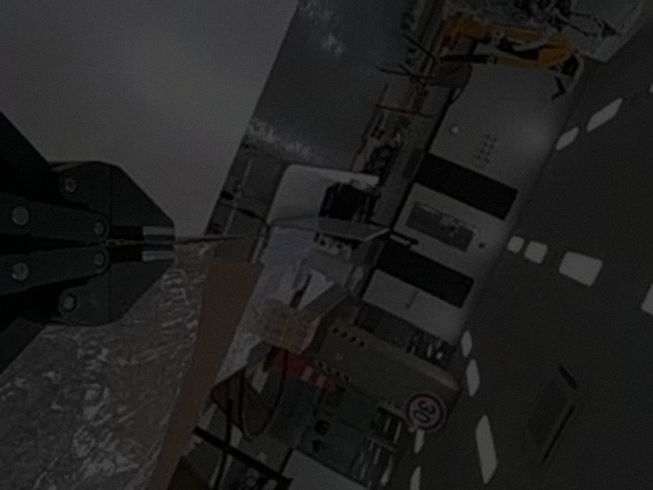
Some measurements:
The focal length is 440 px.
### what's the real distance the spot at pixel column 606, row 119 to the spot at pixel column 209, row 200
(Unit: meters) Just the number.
7.64

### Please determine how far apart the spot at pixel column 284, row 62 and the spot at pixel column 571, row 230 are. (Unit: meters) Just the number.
4.97

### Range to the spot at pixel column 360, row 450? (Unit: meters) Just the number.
11.01

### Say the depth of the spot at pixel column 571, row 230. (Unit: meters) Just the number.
5.79

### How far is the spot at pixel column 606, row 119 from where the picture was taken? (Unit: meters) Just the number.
6.47

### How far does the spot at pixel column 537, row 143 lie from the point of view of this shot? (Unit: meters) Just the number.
9.74

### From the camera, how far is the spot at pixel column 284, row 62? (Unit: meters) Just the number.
2.42

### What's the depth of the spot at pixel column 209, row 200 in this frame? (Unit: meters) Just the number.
0.55

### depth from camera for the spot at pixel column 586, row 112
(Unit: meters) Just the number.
7.94

